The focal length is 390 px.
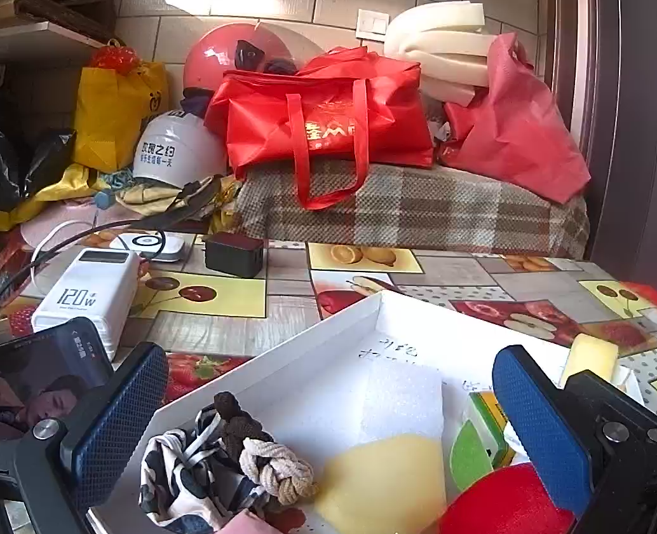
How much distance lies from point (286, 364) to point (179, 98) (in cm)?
87.3

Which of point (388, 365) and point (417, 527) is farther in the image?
point (388, 365)

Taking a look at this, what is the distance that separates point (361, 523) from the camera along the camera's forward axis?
141 millimetres

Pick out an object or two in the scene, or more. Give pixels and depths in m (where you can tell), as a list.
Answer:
- white tray (310, 354): 0.276 m
- yellow sponge (386, 494): 0.151 m
- black charger (234, 255): 0.451 m
- knotted rope tie (276, 470)
- red apple-shaped sponge (501, 532): 0.109 m
- white foam sheet (402, 398): 0.241 m

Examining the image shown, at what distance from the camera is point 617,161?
26.54 inches

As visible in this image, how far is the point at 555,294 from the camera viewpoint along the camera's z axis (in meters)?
0.491

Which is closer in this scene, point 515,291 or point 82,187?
point 515,291

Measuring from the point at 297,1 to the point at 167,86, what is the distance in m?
0.400

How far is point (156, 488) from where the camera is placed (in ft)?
0.445

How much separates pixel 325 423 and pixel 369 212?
1.664 ft

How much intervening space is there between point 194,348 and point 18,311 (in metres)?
0.180

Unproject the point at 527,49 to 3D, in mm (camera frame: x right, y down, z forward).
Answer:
(595, -636, 925)

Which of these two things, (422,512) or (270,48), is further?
(270,48)

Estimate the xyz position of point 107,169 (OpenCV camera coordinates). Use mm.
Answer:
(-467, -198, 711)

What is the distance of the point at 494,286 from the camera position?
0.511 metres

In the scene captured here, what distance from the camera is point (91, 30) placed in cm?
62.5

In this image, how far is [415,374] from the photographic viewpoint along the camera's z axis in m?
0.267

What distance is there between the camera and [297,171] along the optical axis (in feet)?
2.080
